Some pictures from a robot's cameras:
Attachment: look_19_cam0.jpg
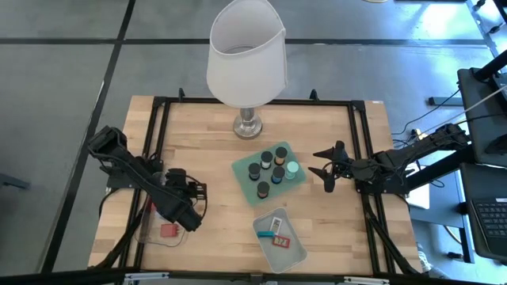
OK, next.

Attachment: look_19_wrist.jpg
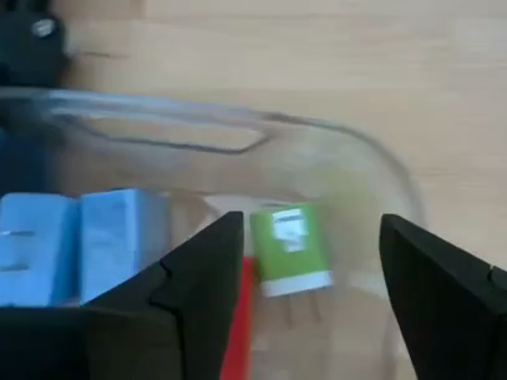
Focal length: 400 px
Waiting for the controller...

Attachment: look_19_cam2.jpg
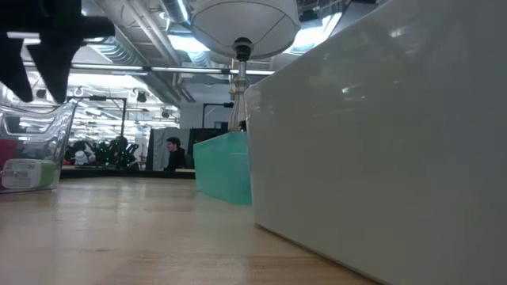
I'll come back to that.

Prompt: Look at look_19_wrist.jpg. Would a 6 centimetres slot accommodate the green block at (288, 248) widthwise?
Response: yes

